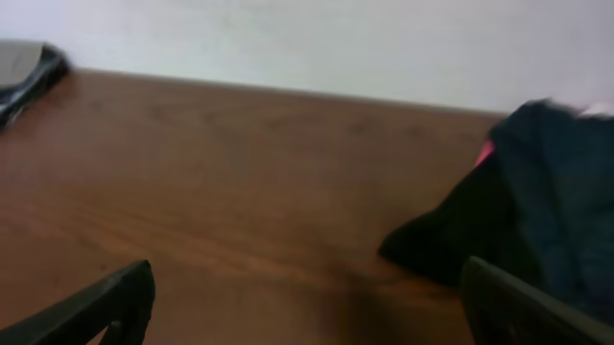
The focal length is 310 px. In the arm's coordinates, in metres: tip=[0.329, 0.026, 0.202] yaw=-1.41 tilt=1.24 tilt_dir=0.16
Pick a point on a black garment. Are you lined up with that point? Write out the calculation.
Black garment: at (467, 229)
Where the gripper would land, going straight down: below the image
Gap right in the image ≈ 0.172 m
Gap up in the image ≈ 0.154 m
Image right, in the arm's axes = (cos(yaw), sin(yaw)) = (cos(-1.41), sin(-1.41)) = (0.160, -0.987)
Image up, in the arm's axes = (-sin(yaw), cos(yaw)) = (0.987, 0.160)
Move = gap right * image right + gap up * image up = 0.172 * (0.160, -0.987) + 0.154 * (0.987, 0.160) = (0.180, -0.145) m
Target = tip + move = (0.329, 0.026) + (0.180, -0.145) = (0.509, -0.119) m
Distance to move = sqrt(0.180^2 + (-0.145)^2) = 0.231 m
Lined up (within 0.02 m)? 0.231 >= 0.02, so no
